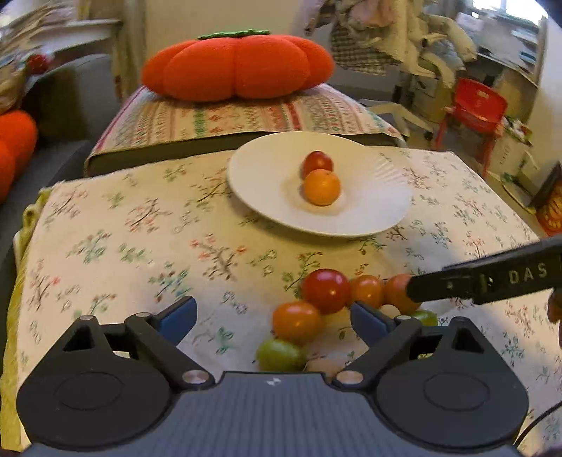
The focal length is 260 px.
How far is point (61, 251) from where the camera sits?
0.217m

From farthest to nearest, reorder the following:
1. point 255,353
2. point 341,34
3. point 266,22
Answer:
point 266,22 > point 341,34 > point 255,353

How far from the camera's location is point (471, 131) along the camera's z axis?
123.8 centimetres

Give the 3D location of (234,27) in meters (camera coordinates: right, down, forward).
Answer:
(-0.265, -1.467, 1.350)

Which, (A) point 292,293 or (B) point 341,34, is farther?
(B) point 341,34

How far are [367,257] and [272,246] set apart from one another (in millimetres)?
96

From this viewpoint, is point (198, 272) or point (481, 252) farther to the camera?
point (481, 252)

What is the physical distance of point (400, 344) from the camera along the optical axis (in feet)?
0.239

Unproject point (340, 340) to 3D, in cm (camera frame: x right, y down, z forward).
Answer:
(5.3, 7.9, 19.2)

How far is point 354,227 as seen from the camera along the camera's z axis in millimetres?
238

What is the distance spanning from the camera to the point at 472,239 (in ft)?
0.935

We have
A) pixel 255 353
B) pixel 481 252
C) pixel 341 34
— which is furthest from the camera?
pixel 341 34

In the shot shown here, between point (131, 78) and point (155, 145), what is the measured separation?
158.0cm

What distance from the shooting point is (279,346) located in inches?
6.63

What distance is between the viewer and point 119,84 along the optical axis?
1.329 meters

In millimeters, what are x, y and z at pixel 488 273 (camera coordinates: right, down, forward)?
(107, 16, 97)

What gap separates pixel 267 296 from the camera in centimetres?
21.8

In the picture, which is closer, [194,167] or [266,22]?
[194,167]

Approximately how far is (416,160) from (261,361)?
0.441m

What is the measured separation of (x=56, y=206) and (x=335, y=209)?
349mm

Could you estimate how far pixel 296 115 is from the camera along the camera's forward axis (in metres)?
0.386

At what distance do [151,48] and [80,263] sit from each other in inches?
74.45

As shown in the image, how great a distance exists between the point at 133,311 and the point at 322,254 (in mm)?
183
